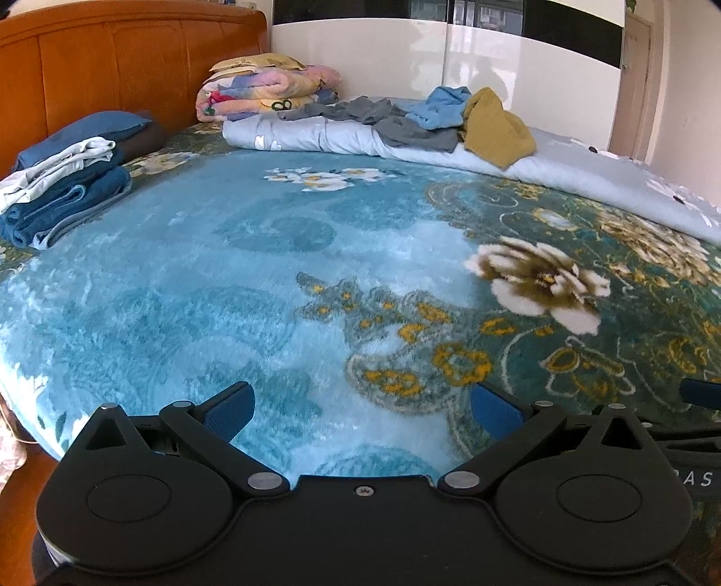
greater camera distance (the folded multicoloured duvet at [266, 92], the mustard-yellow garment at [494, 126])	the folded multicoloured duvet
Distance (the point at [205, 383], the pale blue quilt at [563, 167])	691 mm
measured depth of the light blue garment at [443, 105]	658 mm
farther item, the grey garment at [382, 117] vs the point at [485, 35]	the point at [485, 35]
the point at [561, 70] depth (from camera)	1296 mm
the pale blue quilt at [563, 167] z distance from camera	551 mm
